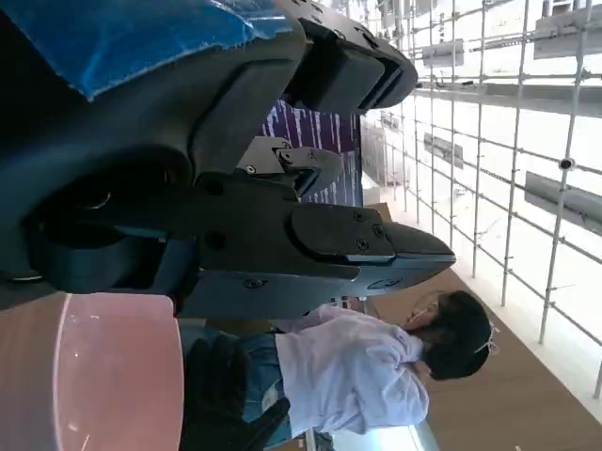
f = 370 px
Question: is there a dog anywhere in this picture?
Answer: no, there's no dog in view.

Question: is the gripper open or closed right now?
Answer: it looks open, with a gap between the black fingers.

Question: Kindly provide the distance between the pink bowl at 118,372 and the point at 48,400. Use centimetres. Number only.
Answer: 18.0

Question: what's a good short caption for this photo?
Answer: sideways view of a black gripper, with a person by a wire grid

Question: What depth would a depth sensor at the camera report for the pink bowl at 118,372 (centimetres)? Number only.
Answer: 35.1

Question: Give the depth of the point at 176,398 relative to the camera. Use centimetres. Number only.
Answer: 36.7

